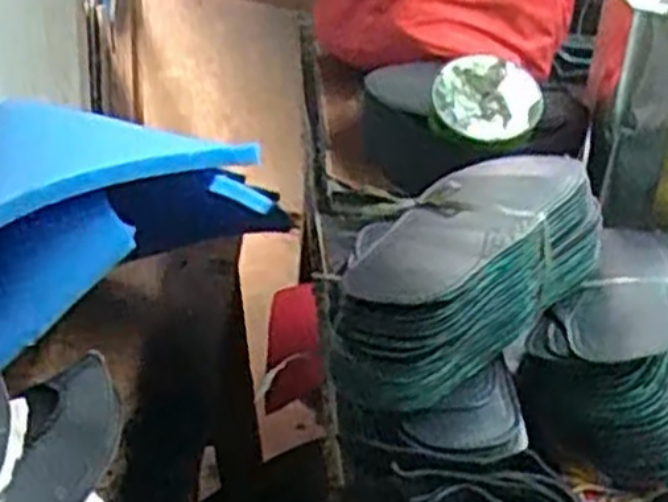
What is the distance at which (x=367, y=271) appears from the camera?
522 mm

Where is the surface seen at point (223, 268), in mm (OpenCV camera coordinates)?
(-156, 25, 1357)

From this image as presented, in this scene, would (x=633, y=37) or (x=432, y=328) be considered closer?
(x=432, y=328)

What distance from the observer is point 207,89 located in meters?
2.755

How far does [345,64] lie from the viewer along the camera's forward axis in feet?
4.162

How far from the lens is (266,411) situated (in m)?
1.652

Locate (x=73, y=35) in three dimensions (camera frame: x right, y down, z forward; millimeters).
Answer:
(-481, -398, 1778)

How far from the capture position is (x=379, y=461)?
52.0cm

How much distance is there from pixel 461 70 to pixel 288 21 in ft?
5.892

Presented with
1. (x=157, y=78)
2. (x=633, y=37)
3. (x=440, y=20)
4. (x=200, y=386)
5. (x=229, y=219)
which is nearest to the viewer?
(x=633, y=37)

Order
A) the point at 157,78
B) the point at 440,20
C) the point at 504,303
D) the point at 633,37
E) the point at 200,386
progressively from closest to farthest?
the point at 504,303, the point at 633,37, the point at 440,20, the point at 200,386, the point at 157,78

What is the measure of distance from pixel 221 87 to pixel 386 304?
2.272 metres

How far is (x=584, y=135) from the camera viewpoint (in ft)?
3.303

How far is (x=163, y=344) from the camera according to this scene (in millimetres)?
1371

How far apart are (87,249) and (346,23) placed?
57.4 centimetres

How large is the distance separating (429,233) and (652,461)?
189mm

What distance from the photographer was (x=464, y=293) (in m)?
0.516

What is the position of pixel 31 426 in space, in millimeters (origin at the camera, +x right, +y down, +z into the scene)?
(-252, 145, 795)

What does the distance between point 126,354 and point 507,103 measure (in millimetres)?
503

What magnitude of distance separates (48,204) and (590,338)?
0.528m

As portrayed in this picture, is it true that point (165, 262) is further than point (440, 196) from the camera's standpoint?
Yes

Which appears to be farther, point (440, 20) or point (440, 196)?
point (440, 20)

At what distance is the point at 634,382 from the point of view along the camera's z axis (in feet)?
1.835
